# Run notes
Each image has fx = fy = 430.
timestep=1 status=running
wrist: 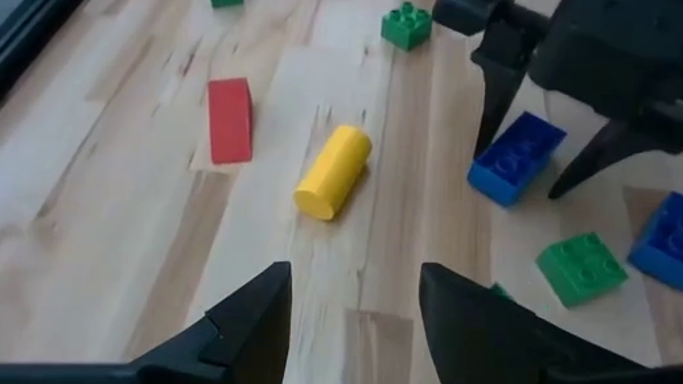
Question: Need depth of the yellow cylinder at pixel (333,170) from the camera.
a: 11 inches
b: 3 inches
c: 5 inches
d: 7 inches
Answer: a

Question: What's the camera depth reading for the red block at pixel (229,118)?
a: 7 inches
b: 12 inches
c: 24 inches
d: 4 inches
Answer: b

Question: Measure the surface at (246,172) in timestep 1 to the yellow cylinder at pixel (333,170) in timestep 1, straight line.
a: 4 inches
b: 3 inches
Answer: b

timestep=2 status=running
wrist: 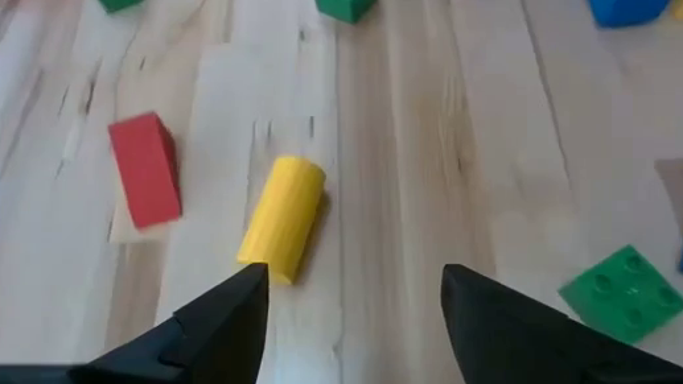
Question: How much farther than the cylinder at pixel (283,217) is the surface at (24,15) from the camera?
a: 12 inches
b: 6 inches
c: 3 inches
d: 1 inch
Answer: b

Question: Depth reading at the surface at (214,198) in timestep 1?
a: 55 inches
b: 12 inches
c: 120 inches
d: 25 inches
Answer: b

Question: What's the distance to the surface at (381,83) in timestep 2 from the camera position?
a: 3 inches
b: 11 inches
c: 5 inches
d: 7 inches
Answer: b

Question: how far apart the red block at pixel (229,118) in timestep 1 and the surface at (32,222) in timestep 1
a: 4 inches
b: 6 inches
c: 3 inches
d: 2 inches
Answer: b

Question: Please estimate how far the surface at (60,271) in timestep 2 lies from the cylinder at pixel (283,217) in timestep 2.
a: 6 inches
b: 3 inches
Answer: a

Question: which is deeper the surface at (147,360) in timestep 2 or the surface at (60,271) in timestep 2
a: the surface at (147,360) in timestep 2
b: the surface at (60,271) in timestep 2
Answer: b

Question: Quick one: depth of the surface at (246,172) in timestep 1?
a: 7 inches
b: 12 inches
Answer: b

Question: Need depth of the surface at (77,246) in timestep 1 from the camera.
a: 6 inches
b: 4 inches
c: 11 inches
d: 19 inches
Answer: c

